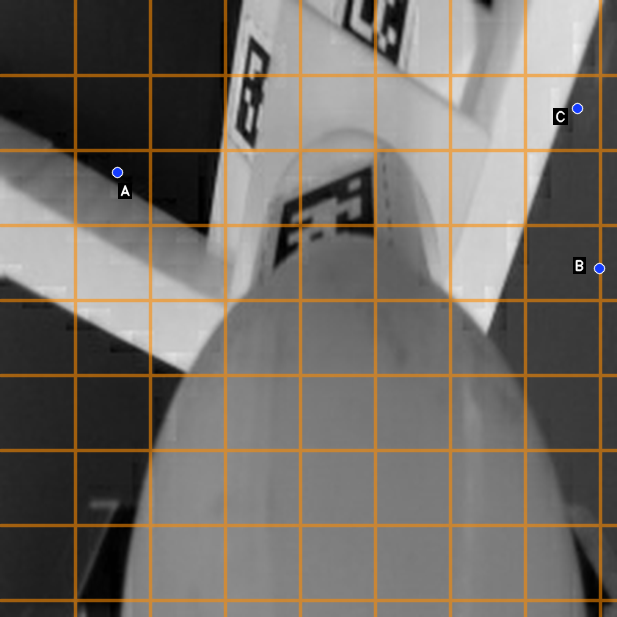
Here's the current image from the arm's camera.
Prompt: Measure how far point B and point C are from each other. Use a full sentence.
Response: The distance from point B to point C is 0.043 m.

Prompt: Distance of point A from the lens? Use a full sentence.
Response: The camera is separated from point A by 0.179 m.

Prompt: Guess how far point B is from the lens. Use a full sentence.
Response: Looking through the camera, point B is about 0.187 m away.

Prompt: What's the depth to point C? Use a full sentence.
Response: From the viewpoint of this photo, point C is 0.171 m away.

